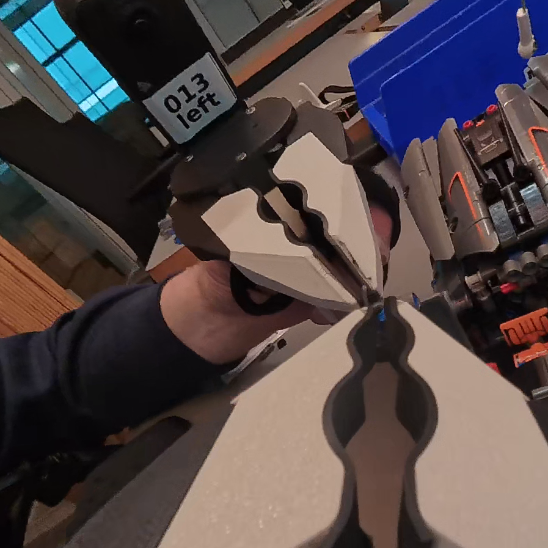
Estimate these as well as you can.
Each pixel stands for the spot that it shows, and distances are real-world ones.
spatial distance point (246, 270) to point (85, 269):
179 inches.
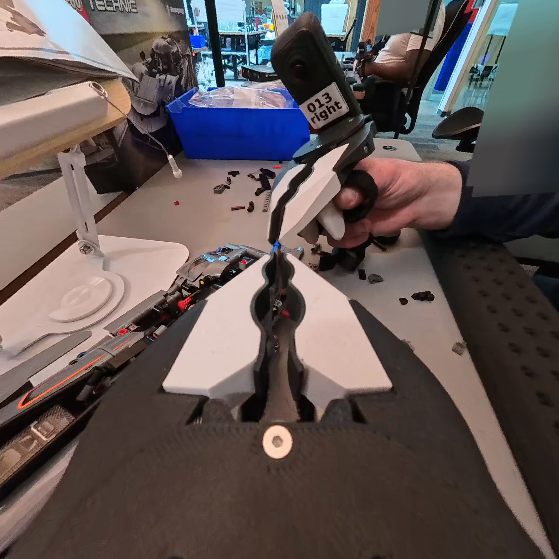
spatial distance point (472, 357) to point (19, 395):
13 inches.
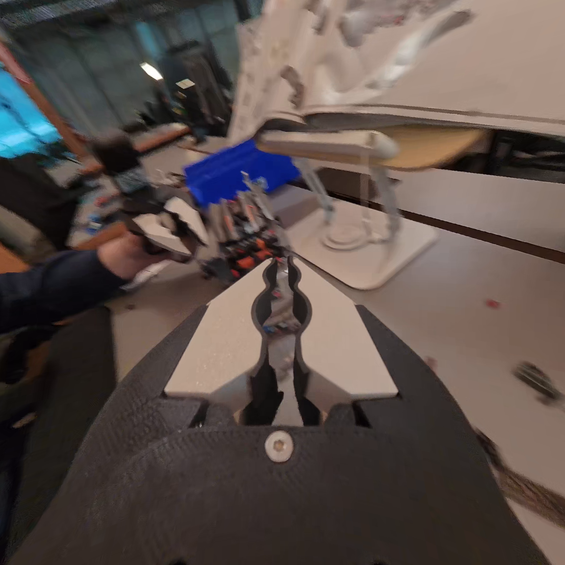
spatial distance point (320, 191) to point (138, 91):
260 inches.
